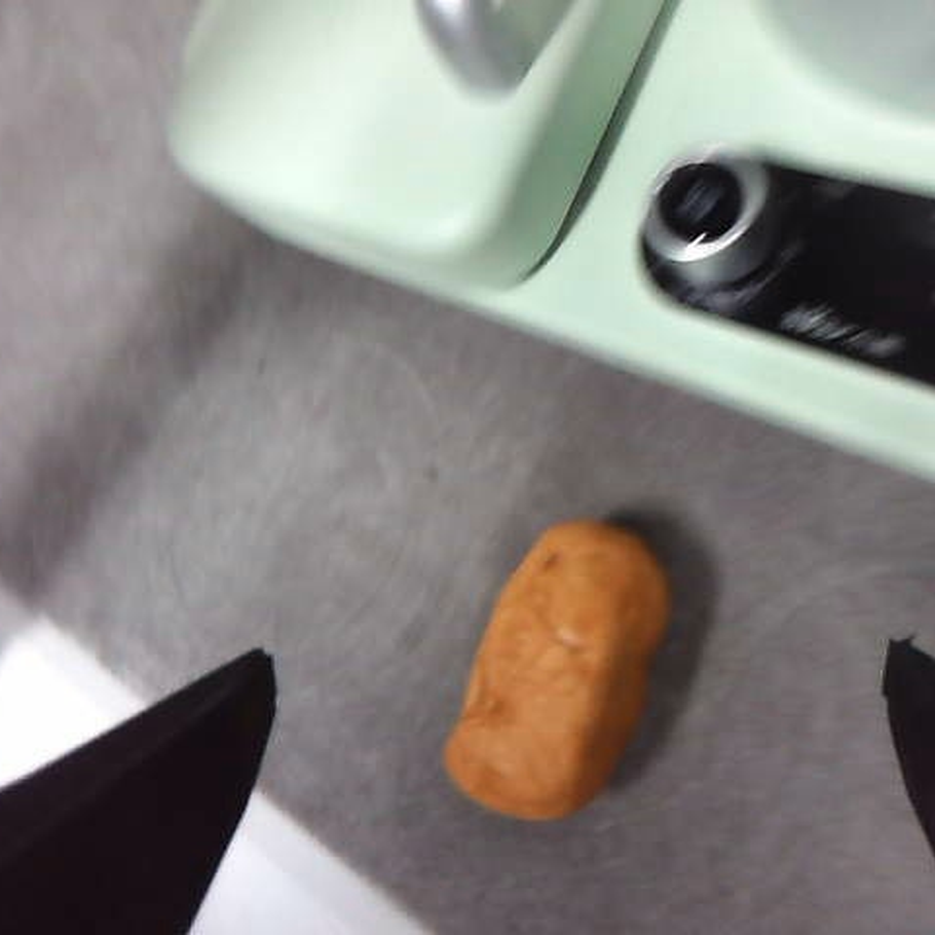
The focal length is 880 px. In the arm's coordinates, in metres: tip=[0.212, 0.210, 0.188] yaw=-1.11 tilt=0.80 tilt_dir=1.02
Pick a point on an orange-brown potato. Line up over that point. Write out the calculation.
Orange-brown potato: at (573, 634)
Where the gripper would land: (843, 705)
Offset right in the picture ≈ -0.064 m
Offset up in the picture ≈ 0.019 m
Picture right, in the arm's axes = (cos(yaw), sin(yaw)) = (cos(-1.11), sin(-1.11)) = (0.445, -0.896)
Picture up, in the arm's axes = (-sin(yaw), cos(yaw)) = (0.896, 0.445)
Move = offset right × picture right + offset up × picture up = -0.064 × (0.445, -0.896) + 0.019 × (0.896, 0.445) = (-0.011, 0.066) m
Goal = tip + move = (0.212, 0.210) + (-0.011, 0.066) = (0.201, 0.276) m
Length of the move = √((-0.011)² + 0.066²) = 0.067 m
Lined up before the move (within 0.02 m)? 0.067 ≥ 0.02, so no
